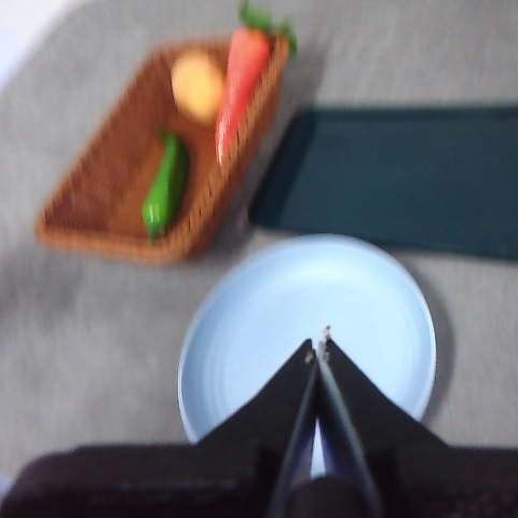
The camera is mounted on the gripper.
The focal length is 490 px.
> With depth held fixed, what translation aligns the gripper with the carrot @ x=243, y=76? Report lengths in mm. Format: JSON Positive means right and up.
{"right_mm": -75, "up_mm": 65}
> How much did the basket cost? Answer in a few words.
Can't tell from the photo.
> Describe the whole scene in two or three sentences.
A robot's dark gripper reaches over a pale blue plate on a grey cloth-like surface. Beyond it are a brown basket holding a carrot, a green pepper and a round yellowish item, and a dark rectangular tray to the right. The picture is somewhat blurry.
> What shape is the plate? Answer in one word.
Round
